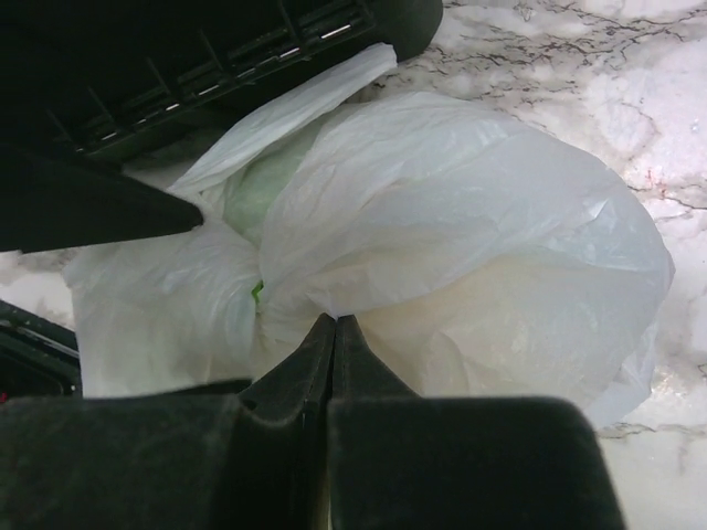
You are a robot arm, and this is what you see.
Of point (688, 226) and point (294, 247), the one sitting further away is point (688, 226).
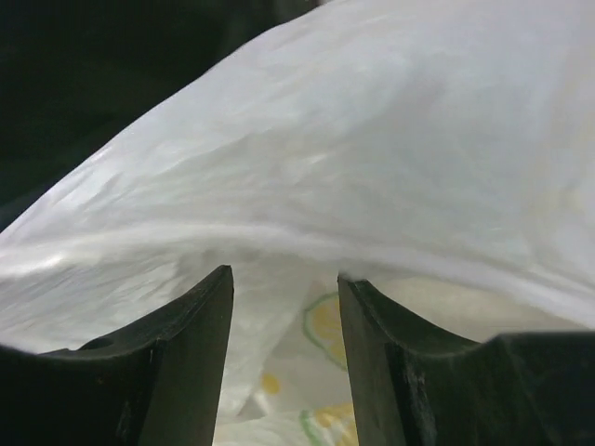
Of point (406, 402) and point (186, 431), the one sitting further away is point (186, 431).
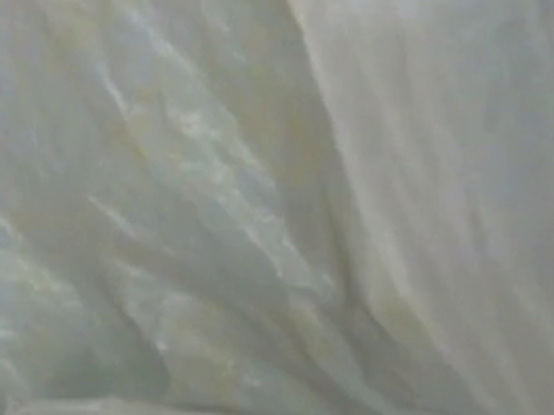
Of point (453, 384) and point (552, 55), the one sitting further away is point (552, 55).
